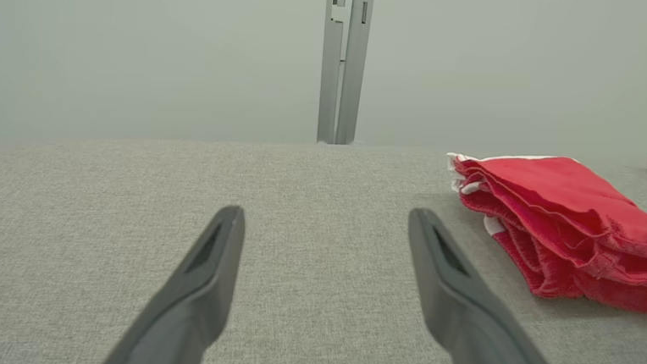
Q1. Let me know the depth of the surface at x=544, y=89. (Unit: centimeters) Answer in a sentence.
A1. From the viewpoint of this photo, the surface at x=544, y=89 is 84.3 centimeters away.

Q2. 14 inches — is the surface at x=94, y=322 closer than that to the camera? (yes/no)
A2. yes

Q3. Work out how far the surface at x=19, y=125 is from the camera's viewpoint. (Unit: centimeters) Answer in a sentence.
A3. The distance between the lens and the surface at x=19, y=125 is 74.8 centimeters.

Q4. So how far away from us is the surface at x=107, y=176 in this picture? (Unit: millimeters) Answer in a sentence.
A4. The camera sees the surface at x=107, y=176 at a depth of 387 millimeters.

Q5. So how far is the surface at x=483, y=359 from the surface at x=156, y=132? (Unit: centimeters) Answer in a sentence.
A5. The direct distance between the surface at x=483, y=359 and the surface at x=156, y=132 works out to 80.7 centimeters.

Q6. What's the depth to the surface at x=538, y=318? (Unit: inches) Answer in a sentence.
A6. The range from the camera to the surface at x=538, y=318 is 10.5 inches.

